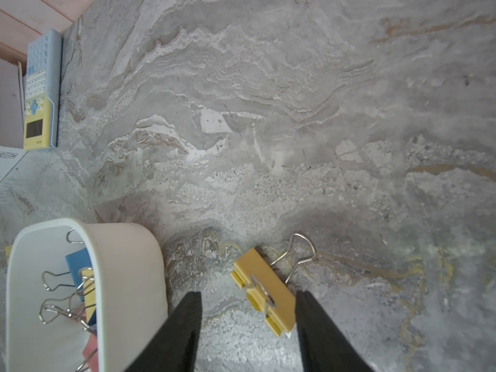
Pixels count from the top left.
Estimate how much forward motion is left before the fingertips come level with the yellow clip at x=271, y=297. approx. 2.6 centimetres
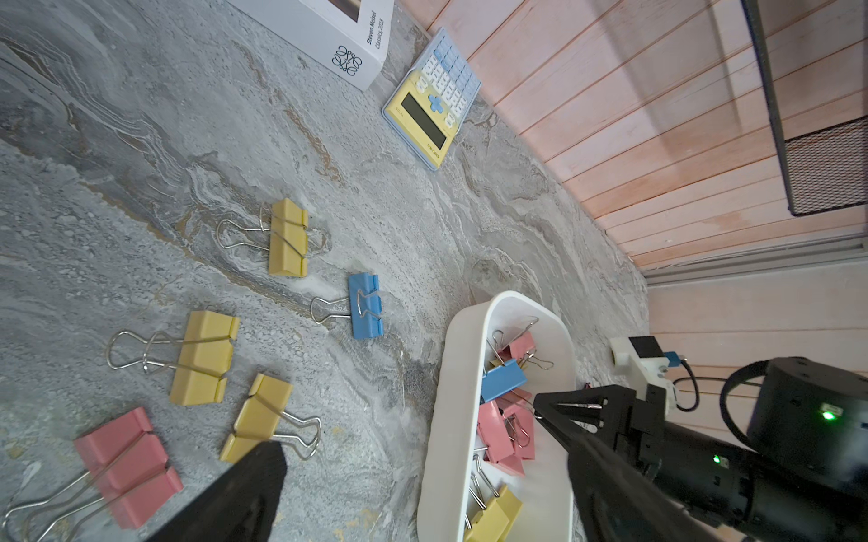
Estimate how much forward motion is left before the fingertips come level with the pink clip at x=140, y=477. approx. 3.5 centimetres
